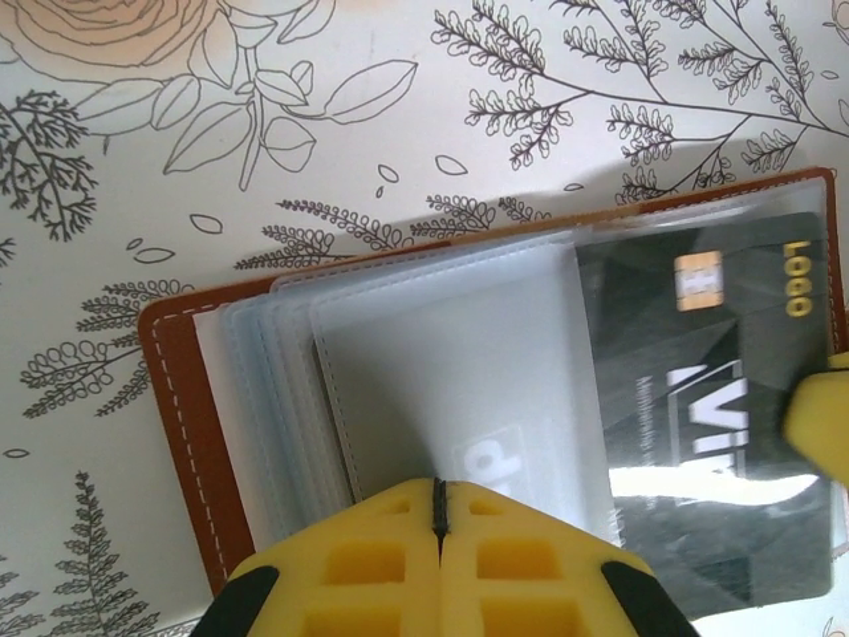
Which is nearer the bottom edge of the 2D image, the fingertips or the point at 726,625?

the point at 726,625

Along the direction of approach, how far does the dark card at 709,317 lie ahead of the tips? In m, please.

0.023 meters

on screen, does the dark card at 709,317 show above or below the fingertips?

above

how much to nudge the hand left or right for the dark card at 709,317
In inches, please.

2.1 inches to the right

